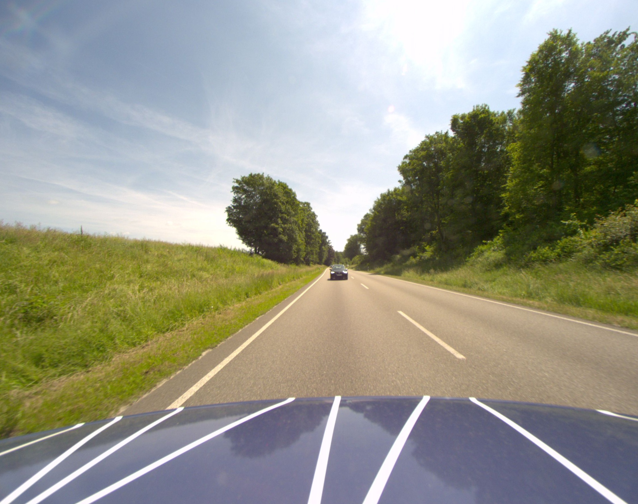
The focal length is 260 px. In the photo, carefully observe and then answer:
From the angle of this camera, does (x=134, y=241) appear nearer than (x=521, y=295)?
No

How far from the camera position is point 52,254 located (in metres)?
10.4

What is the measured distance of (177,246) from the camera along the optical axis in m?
24.4

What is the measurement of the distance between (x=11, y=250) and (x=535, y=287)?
64.5 ft

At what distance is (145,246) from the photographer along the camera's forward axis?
17882 mm

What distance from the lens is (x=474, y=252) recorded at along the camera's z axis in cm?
2685

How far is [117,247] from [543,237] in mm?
25784

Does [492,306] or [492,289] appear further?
[492,289]

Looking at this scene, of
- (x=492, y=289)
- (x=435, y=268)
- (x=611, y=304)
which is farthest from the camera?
(x=435, y=268)

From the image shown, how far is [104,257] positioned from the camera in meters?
12.9

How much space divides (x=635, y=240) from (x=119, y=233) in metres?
27.4

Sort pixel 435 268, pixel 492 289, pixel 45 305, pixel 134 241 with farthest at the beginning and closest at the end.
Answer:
pixel 435 268
pixel 134 241
pixel 492 289
pixel 45 305

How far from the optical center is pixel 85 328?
5589 millimetres

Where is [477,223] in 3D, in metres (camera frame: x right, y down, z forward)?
(20.81, -3.72, 32.85)

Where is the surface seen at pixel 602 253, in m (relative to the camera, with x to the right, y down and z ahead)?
(13.16, 0.03, 11.16)

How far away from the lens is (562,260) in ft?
43.1

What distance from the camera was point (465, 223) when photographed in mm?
33434

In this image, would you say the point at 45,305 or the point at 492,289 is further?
the point at 492,289

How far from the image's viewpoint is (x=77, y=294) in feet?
28.1

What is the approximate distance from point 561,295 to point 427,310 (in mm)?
5385

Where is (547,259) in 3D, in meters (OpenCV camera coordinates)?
(12.89, 0.45, 13.79)

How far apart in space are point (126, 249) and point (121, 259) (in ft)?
14.2

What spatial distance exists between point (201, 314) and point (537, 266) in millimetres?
16960
